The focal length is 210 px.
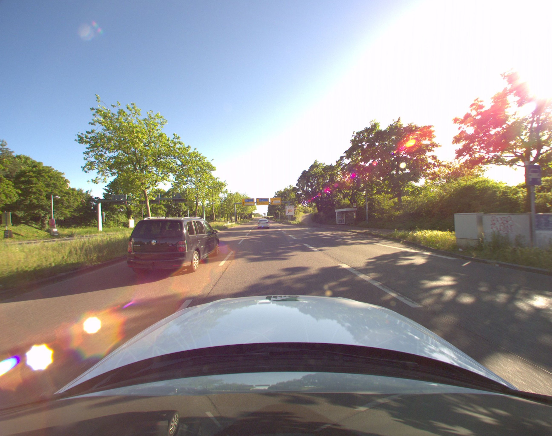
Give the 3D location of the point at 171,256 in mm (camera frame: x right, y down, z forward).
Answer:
(-2622, 952, 5005)

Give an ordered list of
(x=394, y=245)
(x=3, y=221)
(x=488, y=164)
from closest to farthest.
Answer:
(x=394, y=245)
(x=488, y=164)
(x=3, y=221)

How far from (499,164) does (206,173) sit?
31.5m

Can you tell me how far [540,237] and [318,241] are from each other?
8650 millimetres

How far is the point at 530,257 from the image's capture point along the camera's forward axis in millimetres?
5736

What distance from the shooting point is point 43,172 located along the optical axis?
32654 mm

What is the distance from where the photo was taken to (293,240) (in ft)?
44.1

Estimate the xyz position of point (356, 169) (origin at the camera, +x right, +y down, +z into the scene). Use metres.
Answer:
(8.23, -5.02, 22.27)

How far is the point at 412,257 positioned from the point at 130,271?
27.9 feet

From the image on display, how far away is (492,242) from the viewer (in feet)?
23.4

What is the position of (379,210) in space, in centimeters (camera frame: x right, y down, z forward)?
(1217, -79, 2526)

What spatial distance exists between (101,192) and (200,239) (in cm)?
6428

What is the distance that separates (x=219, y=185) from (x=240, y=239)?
92.1 feet

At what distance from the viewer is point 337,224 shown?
105 ft

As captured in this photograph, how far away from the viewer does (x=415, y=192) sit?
67.9 feet

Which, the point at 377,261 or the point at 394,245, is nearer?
the point at 377,261

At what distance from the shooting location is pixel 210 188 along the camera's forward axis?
132ft

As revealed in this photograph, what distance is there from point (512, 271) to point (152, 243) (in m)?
8.88

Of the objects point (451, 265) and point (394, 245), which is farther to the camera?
point (394, 245)

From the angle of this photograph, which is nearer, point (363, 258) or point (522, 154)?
point (363, 258)

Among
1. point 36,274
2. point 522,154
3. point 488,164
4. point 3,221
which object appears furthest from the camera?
point 3,221

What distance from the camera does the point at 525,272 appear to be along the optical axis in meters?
5.08

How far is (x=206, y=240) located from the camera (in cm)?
710
